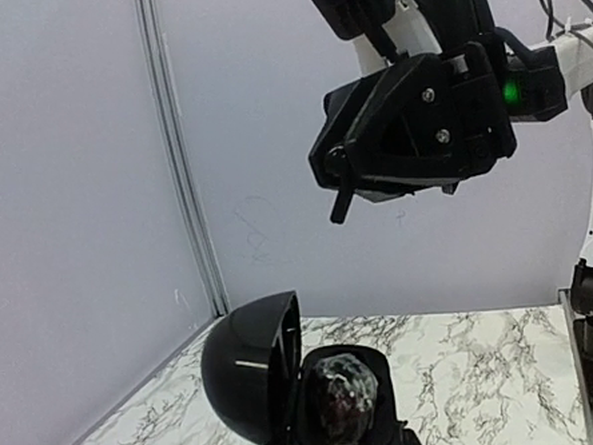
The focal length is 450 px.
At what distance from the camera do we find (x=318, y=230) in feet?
2.89

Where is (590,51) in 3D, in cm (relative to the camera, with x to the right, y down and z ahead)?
(28.3, -16.8, 35.0)

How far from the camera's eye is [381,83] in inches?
8.03

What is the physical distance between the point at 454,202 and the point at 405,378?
0.32 metres

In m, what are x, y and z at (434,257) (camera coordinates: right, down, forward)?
(0.252, 0.064, 0.797)

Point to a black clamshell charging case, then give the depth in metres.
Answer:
(247, 373), 0.074 metres

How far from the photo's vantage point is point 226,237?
38.65 inches

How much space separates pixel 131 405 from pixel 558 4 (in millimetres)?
963

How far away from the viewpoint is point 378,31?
224 millimetres

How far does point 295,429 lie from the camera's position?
7.5 centimetres

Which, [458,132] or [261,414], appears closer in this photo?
[261,414]

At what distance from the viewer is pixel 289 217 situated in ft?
2.95

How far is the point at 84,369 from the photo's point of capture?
687 mm

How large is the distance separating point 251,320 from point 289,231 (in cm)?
82.4

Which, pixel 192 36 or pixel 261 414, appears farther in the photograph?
pixel 192 36

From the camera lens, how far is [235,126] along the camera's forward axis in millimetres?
883

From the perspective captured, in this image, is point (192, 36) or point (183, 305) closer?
point (192, 36)

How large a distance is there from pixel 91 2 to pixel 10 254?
1.626 ft
